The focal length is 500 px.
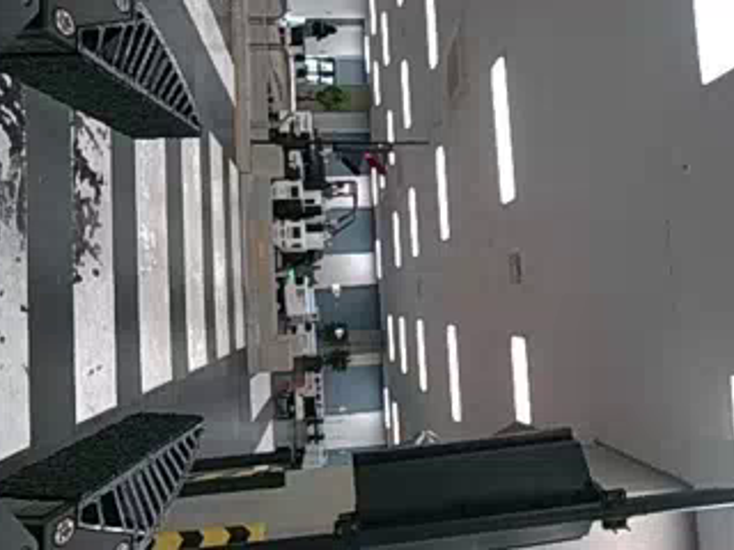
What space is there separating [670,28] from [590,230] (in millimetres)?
1165

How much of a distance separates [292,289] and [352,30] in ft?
22.142

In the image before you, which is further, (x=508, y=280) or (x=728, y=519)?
(x=508, y=280)

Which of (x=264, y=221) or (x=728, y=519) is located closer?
(x=728, y=519)

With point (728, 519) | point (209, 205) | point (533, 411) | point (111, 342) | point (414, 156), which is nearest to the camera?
point (728, 519)

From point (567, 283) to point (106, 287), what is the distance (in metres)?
2.769

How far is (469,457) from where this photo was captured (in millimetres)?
1517

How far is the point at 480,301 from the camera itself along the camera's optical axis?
17.256 ft

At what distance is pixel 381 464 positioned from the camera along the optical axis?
150.8cm

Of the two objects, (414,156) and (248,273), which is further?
(414,156)

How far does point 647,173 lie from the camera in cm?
238.9

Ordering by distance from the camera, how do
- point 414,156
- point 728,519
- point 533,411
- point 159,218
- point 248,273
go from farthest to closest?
point 414,156
point 248,273
point 533,411
point 159,218
point 728,519

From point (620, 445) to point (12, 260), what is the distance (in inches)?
120.02

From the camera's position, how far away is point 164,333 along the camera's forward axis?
133.12 inches

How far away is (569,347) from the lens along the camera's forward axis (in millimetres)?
3321

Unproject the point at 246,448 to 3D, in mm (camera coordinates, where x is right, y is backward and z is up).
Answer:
(-1422, -5971, -2060)

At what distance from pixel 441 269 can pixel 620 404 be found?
4.392 meters

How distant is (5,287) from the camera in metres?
1.781

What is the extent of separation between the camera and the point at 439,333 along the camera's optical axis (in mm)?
7462

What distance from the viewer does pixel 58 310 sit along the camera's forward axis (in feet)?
6.904

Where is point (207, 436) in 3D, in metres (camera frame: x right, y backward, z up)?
(-1.352, -4.294, -1.380)

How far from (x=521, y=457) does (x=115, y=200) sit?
2.385 meters

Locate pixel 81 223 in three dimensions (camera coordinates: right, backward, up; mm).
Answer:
(-1309, -2328, 238)
